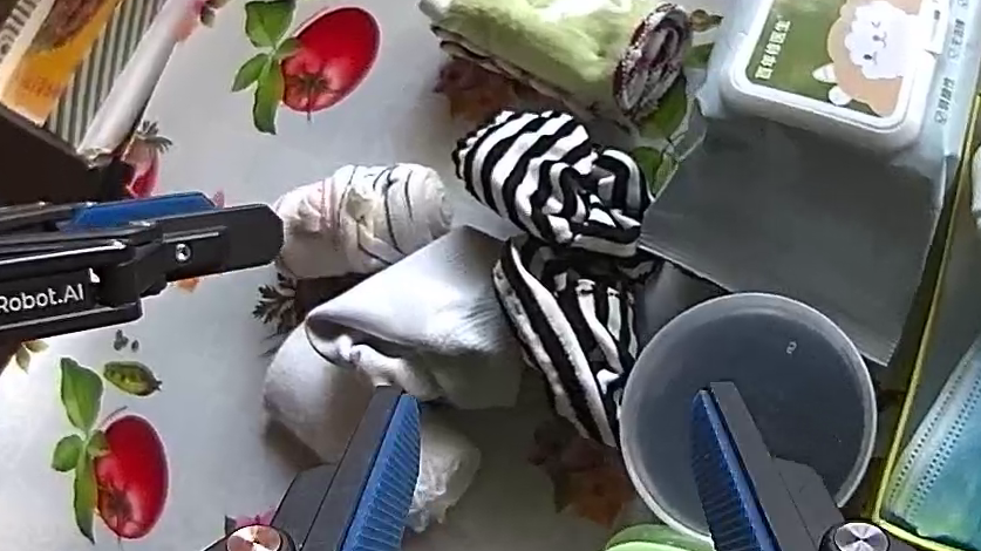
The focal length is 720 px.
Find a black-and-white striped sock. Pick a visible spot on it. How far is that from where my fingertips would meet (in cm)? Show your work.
Where the fingertips would meet: at (556, 415), depth ≈ 12.9 cm
Black-and-white striped sock: at (570, 230), depth ≈ 22.8 cm
Forward = object depth - fingertip depth = 22.8 - 12.9 = 9.9 cm
Right of the fingertips ≈ 0.5 cm
Down from the fingertips ≈ -3.2 cm
Straight-line distance = sqrt(forward^2 + right^2 + down^2) = sqrt(9.9^2 + 0.5^2 + (-3.2)^2) = 10.4 cm
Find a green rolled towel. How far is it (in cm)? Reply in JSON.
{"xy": [552, 31], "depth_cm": 28.0}
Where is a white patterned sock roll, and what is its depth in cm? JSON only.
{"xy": [370, 218], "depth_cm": 27.9}
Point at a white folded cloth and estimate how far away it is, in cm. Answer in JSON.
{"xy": [411, 330], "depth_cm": 23.8}
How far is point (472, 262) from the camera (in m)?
0.253
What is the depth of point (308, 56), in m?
0.384
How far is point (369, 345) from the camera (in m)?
0.245
